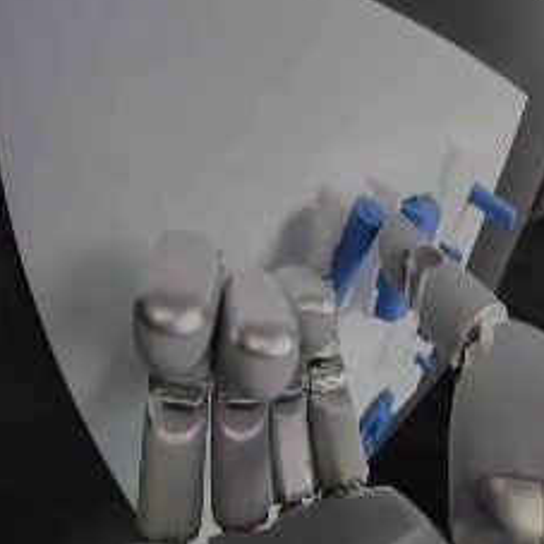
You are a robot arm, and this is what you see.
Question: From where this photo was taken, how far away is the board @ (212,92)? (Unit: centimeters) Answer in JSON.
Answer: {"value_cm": 9.1}

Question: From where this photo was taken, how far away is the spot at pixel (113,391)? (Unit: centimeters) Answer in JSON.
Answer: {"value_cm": 11.6}

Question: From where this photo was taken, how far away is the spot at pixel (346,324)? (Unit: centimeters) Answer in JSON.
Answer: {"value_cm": 20.1}

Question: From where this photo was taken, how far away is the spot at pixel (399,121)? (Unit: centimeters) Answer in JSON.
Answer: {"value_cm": 14.1}

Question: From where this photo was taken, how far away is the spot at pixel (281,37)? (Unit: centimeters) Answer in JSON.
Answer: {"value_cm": 9.3}

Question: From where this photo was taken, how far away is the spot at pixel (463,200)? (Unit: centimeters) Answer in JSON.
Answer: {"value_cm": 22.4}

